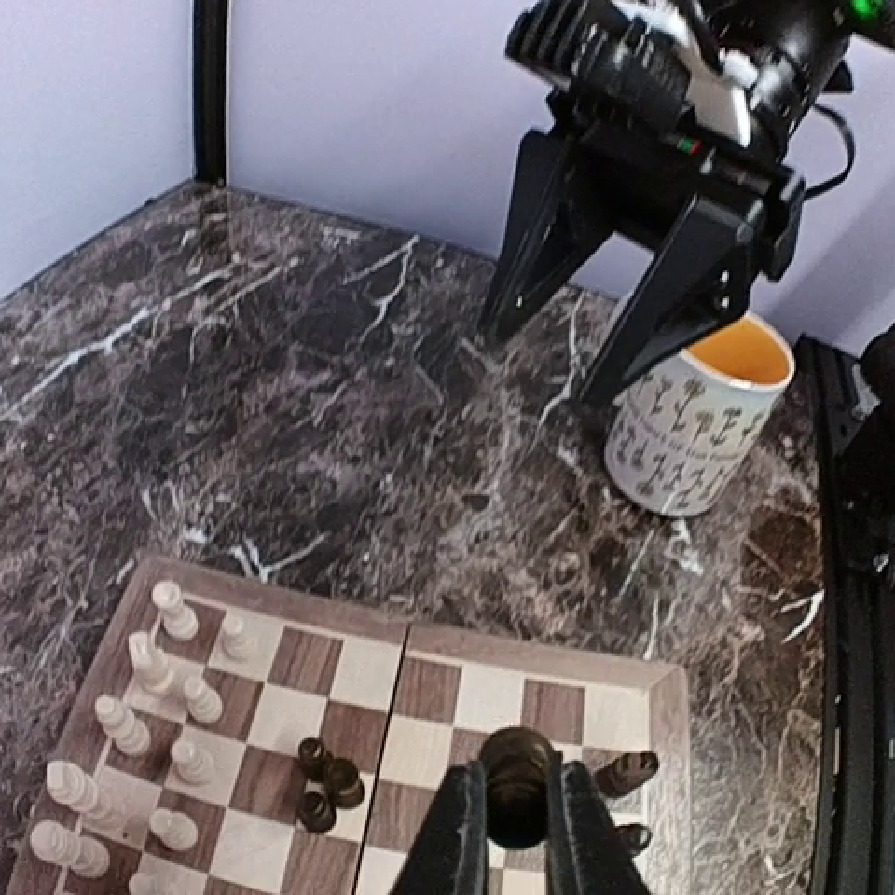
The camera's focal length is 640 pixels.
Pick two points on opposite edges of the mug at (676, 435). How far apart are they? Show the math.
Real size ≈ 14.2 cm
Opposite edges: (634, 502), (754, 315)
Apparent size = sqrt((754 - 634)^2 + (502 - 315)^2) = 222 px
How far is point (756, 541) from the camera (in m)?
0.411
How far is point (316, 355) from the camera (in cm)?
46.2
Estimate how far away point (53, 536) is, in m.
0.310
